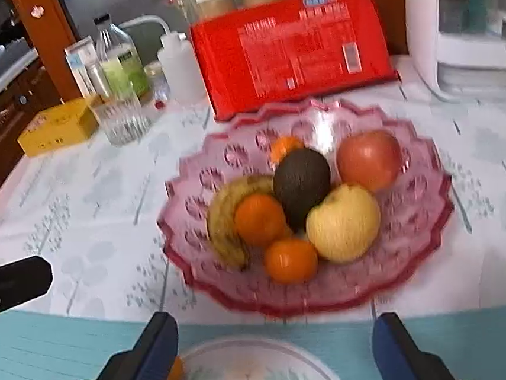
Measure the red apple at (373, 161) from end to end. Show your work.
Actual size ≈ 6.5 cm
Edges: (337, 169), (402, 155)
Size in pixels = √((402 − 337)² + (169 − 155)²) = 66 px
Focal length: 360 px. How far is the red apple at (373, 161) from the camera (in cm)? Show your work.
Distance = focal length × actual size ÷ size in pixels = 360 × 6.5 ÷ 66 = 35.5 cm
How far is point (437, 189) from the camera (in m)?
0.30
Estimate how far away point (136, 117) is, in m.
0.56
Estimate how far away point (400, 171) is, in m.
0.36
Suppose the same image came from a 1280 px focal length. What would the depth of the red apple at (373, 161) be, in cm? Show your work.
Distance = focal length × actual size ÷ size in pixels = 1280 × 6.5 ÷ 66 = 126.1 cm
